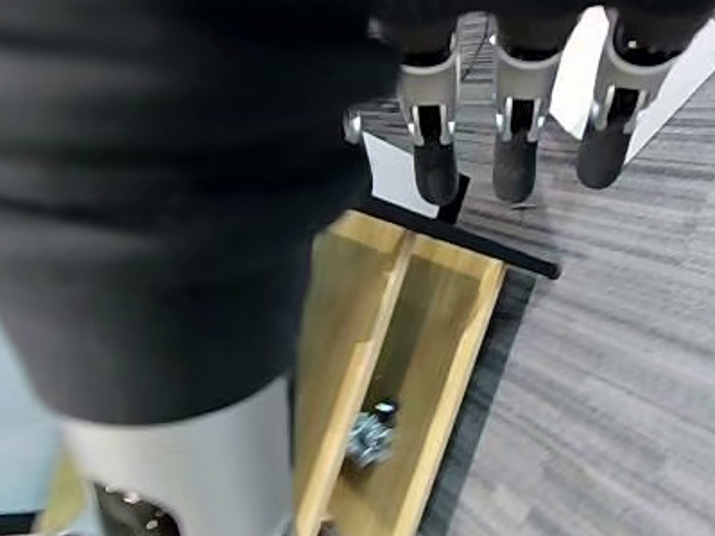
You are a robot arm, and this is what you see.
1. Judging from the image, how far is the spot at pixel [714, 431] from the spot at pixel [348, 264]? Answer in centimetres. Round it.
Straight-line distance, the spot at pixel [714, 431] to the spot at pixel [348, 264]: 48 centimetres.
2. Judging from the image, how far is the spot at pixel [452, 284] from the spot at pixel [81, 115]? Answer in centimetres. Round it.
Straight-line distance, the spot at pixel [452, 284] to the spot at pixel [81, 115]: 83 centimetres.
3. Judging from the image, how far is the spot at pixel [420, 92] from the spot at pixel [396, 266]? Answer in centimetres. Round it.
Straight-line distance, the spot at pixel [420, 92] to the spot at pixel [396, 266]: 57 centimetres.
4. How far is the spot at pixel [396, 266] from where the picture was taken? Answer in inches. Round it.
Looking through the camera, the spot at pixel [396, 266] is about 28 inches away.
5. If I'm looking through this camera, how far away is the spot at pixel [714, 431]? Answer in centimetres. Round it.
In camera coordinates, the spot at pixel [714, 431] has a depth of 60 centimetres.
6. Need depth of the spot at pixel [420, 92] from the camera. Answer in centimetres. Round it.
From where the picture was taken, the spot at pixel [420, 92] is about 14 centimetres away.
